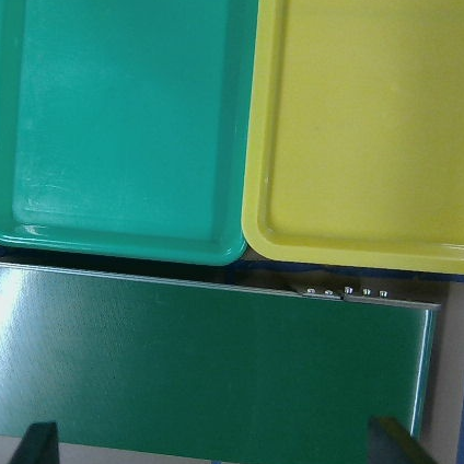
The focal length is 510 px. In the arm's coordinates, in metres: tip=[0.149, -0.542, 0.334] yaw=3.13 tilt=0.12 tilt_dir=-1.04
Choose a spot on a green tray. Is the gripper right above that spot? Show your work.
Green tray: pixel (119, 83)
Spot straight below the gripper: (207, 312)
Gap right in the image ≈ -0.077 m
Gap up in the image ≈ 0.210 m
Image right, in the arm's axes = (cos(yaw), sin(yaw)) = (cos(3.13), sin(3.13)) = (-1.000, 0.012)
Image up, in the arm's axes = (-sin(yaw), cos(yaw)) = (-0.012, -1.000)
Move = gap right · image right + gap up · image up = -0.077 · (-1.000, 0.012) + 0.210 · (-0.012, -1.000) = (0.074, -0.211) m
New position = tip + move = (0.149, -0.542) + (0.074, -0.211) = (0.223, -0.753) m
Distance to move = √(0.074² + (-0.211)²) = 0.224 m
Lined up (within 0.02 m)? 0.224 ≥ 0.02, so no
